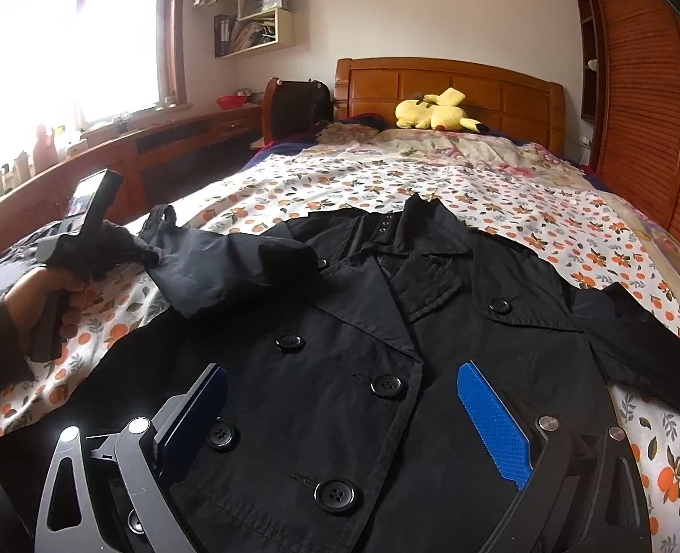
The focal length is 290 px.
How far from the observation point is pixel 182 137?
1165mm

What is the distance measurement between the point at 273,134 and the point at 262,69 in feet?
3.790

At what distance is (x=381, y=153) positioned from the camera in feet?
3.517

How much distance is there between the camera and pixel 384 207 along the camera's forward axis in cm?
54.3

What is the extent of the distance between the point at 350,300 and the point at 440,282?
0.106 m

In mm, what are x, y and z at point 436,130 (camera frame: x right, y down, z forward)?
(499, -766, 1297)

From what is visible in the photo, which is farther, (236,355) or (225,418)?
(236,355)

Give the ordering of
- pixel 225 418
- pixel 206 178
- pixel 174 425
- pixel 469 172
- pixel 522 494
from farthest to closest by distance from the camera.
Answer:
pixel 206 178
pixel 469 172
pixel 225 418
pixel 174 425
pixel 522 494

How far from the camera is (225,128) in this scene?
141.0 cm

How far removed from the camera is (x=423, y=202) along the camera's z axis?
0.477m

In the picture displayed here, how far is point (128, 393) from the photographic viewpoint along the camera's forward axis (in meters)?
0.183

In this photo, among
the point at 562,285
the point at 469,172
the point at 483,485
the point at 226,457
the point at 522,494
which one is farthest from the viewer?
the point at 469,172

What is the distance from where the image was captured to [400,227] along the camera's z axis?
409mm

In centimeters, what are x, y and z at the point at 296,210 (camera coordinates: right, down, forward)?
(-8.3, -12.7, 53.7)

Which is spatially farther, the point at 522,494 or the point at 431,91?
the point at 431,91

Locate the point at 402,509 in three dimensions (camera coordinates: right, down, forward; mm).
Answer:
(35, 129, 117)

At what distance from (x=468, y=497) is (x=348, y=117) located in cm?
190.3

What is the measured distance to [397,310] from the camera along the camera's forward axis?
27.8 centimetres

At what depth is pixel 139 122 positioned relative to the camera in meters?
1.173

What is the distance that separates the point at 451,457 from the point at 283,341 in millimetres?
169

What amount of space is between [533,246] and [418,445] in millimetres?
398

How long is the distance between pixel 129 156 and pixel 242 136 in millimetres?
777

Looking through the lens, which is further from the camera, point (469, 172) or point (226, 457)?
point (469, 172)
